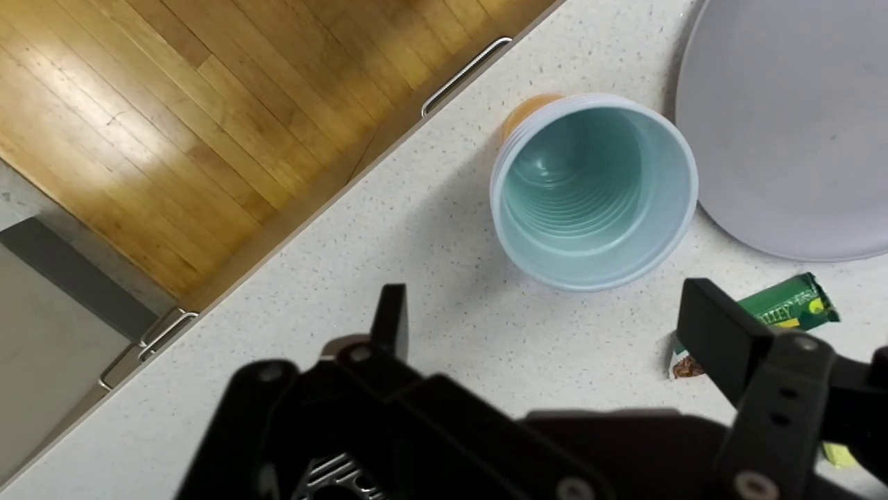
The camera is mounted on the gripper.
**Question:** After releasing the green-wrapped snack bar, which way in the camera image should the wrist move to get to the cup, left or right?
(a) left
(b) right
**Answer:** (a) left

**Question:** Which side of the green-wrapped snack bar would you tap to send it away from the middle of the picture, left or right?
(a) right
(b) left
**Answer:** (b) left

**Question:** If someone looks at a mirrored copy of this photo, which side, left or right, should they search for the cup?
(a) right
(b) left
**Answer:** (b) left

